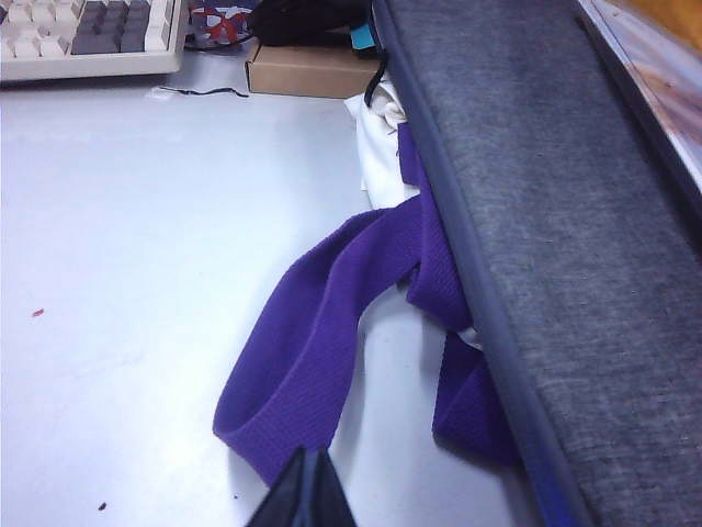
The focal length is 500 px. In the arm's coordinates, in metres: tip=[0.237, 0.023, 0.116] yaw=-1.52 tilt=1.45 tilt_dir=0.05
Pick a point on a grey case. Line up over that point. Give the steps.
Grey case: at (548, 220)
Where the gripper would land: below the image
Gap right in the image ~ 0.086 m
Gap up in the image ~ 0.124 m
Image right, in the arm's axes = (cos(yaw), sin(yaw)) = (cos(-1.52), sin(-1.52)) = (0.051, -0.999)
Image up, in the arm's axes = (-sin(yaw), cos(yaw)) = (0.999, 0.051)
Move = gap right * image right + gap up * image up = 0.086 * (0.051, -0.999) + 0.124 * (0.999, 0.051) = (0.128, -0.080) m
Goal = tip + move = (0.237, 0.023) + (0.128, -0.080) = (0.365, -0.057) m
Length of the move = sqrt(0.128**2 + (-0.080)**2) = 0.151 m
Lined up before the move (within 0.02 m)? 0.151 >= 0.02, so no
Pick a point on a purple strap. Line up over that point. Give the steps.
Purple strap: at (319, 342)
Where the gripper would land: below the image
Gap right in the image ~ -0.006 m
Gap up in the image ~ 0.092 m
Image right, in the arm's axes = (cos(yaw), sin(yaw)) = (cos(-1.52), sin(-1.52)) = (0.051, -0.999)
Image up, in the arm's axes = (-sin(yaw), cos(yaw)) = (0.999, 0.051)
Move = gap right * image right + gap up * image up = -0.006 * (0.051, -0.999) + 0.092 * (0.999, 0.051) = (0.092, 0.011) m
Goal = tip + move = (0.237, 0.023) + (0.092, 0.011) = (0.329, 0.034) m
Length of the move = sqrt(0.092**2 + 0.011**2) = 0.093 m
Lined up before the move (within 0.02 m)? 0.093 >= 0.02, so no
